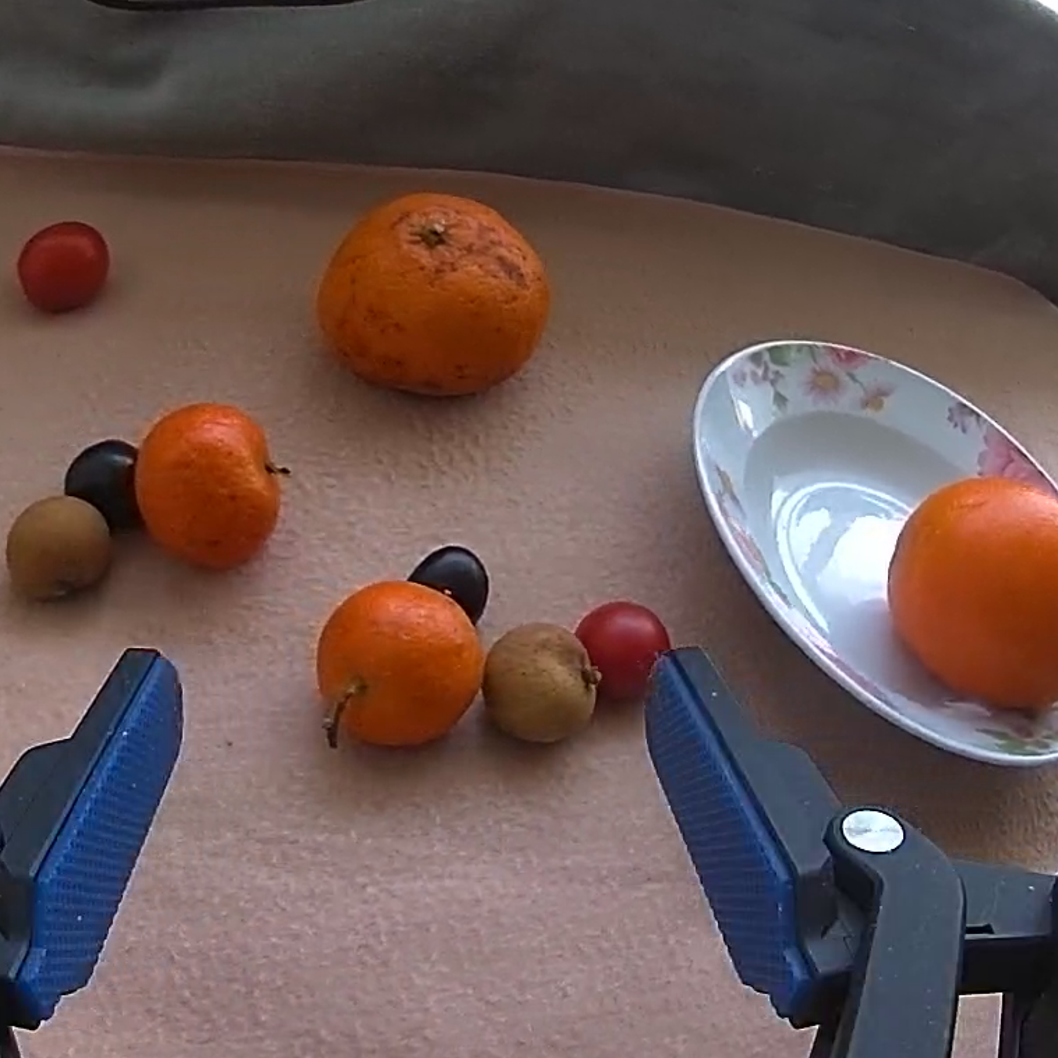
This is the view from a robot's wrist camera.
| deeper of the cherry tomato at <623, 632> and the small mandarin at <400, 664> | The cherry tomato. |
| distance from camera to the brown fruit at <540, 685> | 18.4 centimeters. |
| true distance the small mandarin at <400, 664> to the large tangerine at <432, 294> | 11.7 centimeters. |
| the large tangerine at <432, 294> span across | 7.2 centimeters. |
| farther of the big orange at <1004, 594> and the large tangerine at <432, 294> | The large tangerine. |
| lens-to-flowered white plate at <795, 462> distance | 27.9 centimeters. |
